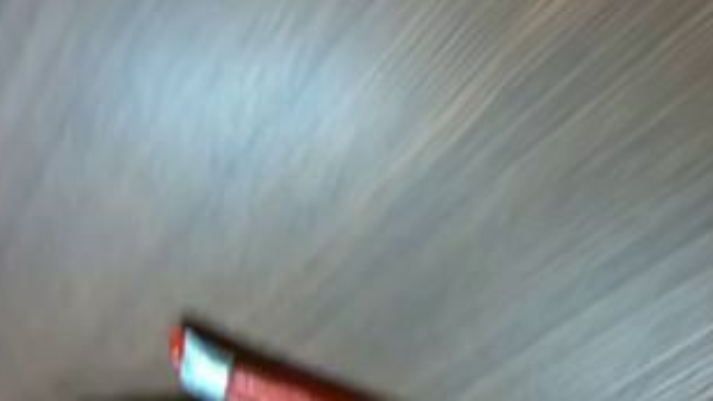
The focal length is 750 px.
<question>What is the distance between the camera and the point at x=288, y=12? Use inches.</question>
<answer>10 in.</answer>
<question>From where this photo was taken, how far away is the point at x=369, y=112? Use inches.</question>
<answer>11 in.</answer>
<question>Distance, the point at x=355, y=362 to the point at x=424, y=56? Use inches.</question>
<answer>6 in.</answer>
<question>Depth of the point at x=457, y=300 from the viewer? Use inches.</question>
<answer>12 in.</answer>
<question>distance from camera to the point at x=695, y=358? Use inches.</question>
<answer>11 in.</answer>
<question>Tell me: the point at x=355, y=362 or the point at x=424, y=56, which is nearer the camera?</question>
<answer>The point at x=424, y=56.</answer>
